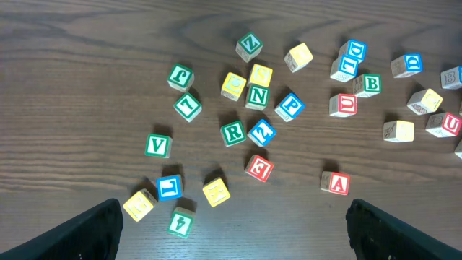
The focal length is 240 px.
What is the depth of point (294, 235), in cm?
36.3
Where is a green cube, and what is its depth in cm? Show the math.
Location: (233, 133)
Opposite edges: (222, 137), (243, 130)
Size in pixels = √((243 - 222)² + (137 - 130)²) = 22 px
Real size ≈ 3.2 cm
Depth = focal length × real size / size in pixels = 240 × 3.2 / 22 = 34.9 cm
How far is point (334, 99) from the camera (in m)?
0.380
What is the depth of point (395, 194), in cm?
38.8
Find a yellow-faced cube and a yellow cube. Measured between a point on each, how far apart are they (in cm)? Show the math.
Yellow-faced cube: pixel (262, 72), depth ≈ 35.9 cm
Yellow cube: pixel (215, 191), depth ≈ 33.0 cm
Gap in the image plane ≈ 18.7 cm
Depth gap = 35.9 - 33.0 = 2.9 cm
Total distance = √(gap in the image plane² + depth gap²) = √(18.7² + 2.9²) = 18.9 cm
